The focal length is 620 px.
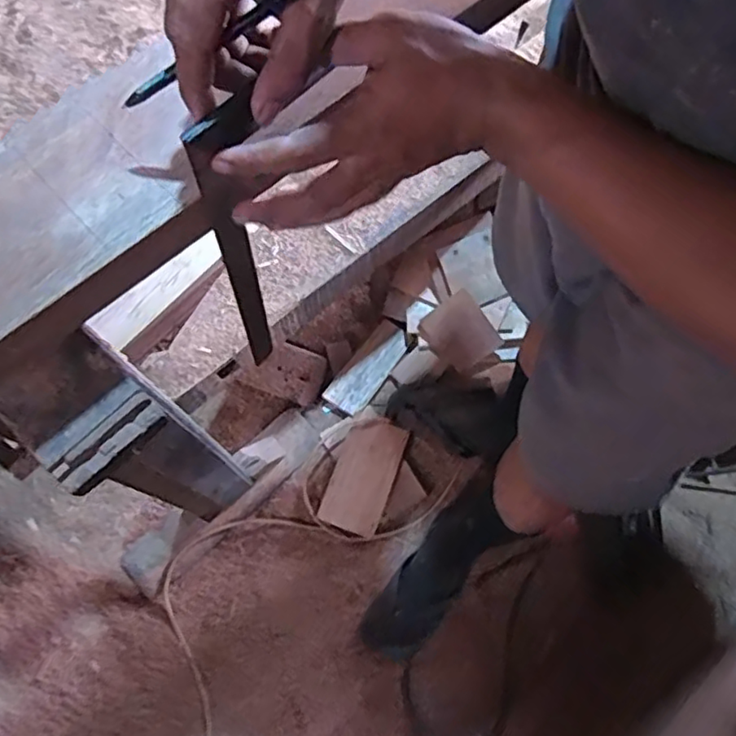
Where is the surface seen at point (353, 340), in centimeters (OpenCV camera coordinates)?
(-2.7, -5.4, 122.5)

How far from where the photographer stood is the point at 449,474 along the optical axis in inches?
44.50

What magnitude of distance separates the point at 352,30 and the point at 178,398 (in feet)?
2.038

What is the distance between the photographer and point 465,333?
1179mm

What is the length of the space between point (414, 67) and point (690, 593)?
0.919 meters

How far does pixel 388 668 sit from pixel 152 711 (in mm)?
367

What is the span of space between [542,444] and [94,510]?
0.829m

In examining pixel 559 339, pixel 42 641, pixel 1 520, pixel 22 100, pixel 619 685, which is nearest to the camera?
pixel 559 339

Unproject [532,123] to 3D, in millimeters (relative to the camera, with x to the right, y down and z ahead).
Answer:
(89, -132, 329)

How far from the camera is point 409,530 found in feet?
3.575

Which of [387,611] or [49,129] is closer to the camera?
[49,129]

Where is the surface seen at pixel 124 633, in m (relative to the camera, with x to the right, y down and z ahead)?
(-0.387, 0.423, 1.002)

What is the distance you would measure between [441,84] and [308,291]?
60.4 cm

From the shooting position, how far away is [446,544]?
3.526ft

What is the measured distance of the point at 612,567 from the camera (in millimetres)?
993

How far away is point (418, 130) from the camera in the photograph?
13.73 inches

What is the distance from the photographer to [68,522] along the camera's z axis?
3.623 ft

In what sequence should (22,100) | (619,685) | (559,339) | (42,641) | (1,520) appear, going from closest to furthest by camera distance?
(559,339) < (619,685) < (42,641) < (1,520) < (22,100)

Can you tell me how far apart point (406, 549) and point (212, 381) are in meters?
0.451

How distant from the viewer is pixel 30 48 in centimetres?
155.3

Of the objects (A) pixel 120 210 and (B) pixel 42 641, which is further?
(B) pixel 42 641

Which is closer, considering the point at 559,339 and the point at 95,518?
the point at 559,339

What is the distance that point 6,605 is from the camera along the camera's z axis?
3.398 ft
